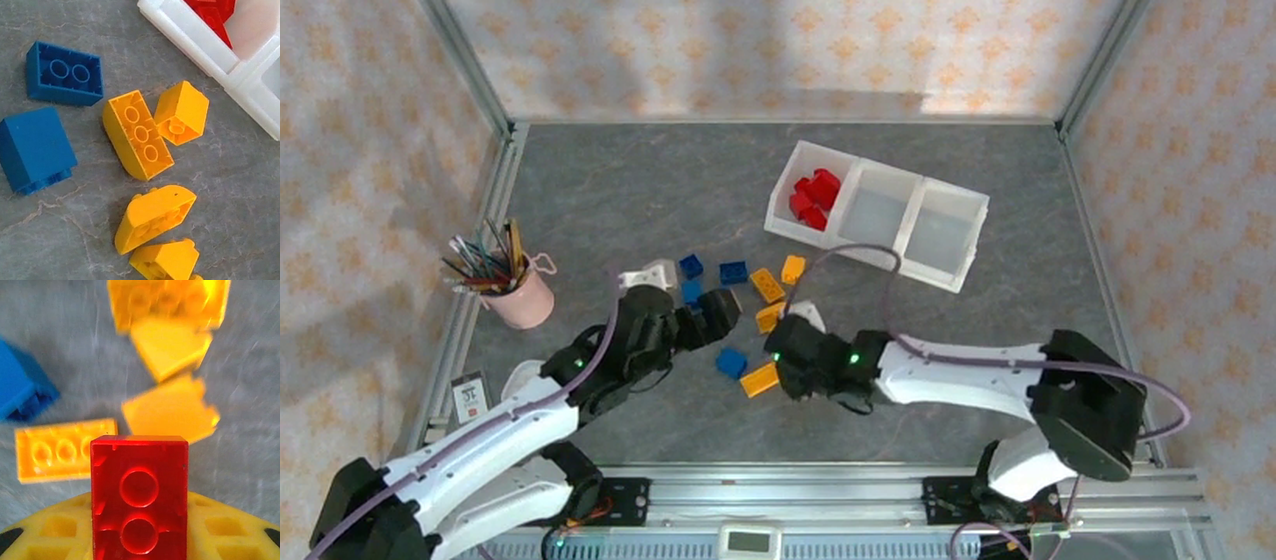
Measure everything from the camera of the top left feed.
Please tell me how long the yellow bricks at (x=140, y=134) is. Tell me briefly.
Around 63 mm long.
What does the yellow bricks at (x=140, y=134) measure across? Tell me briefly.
About 37 mm.
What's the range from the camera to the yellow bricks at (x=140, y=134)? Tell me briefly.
Maybe 263 mm.
